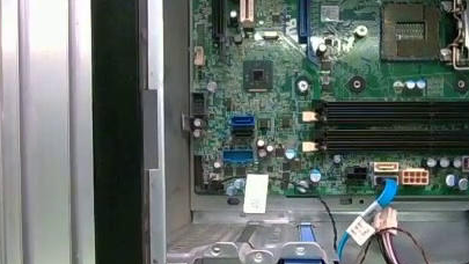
Which side should I shove the square chip at <410, 26> from, left or right, so it slides out of the frame across the more distant side edge?
A: left
B: right
Answer: B: right
If one person said the square chip at <410, 26> is left of the white sticker at <255, 192> and another said the white sticker at <255, 192> is left of the square chip at <410, 26>, which claim would be right, the first claim or the second claim?
A: the first claim
B: the second claim
Answer: B: the second claim
